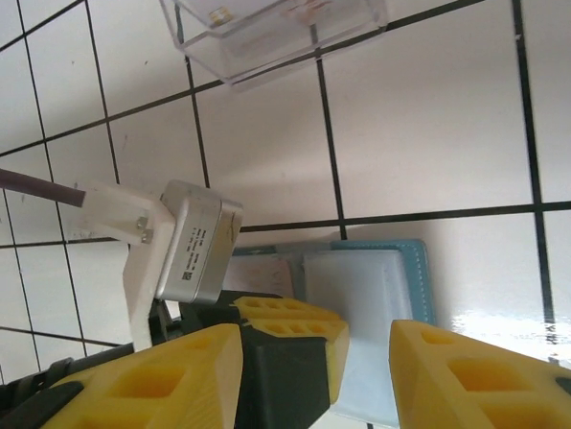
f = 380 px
To reach the pale whitish credit card near (259, 273), the hand has to go left.
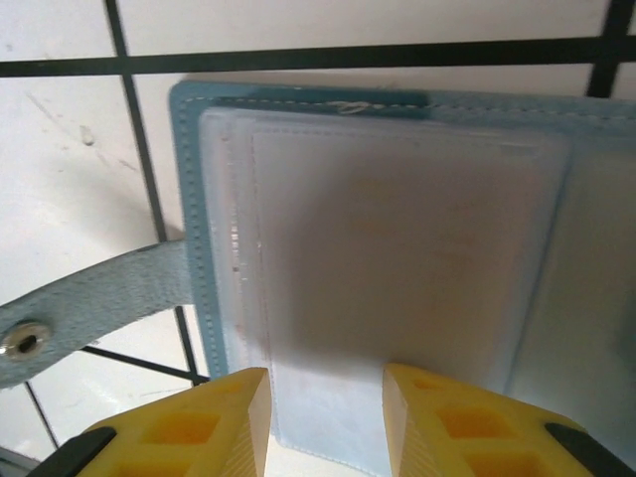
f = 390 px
To reach the dark strip near (43, 416), the hand has to go left.
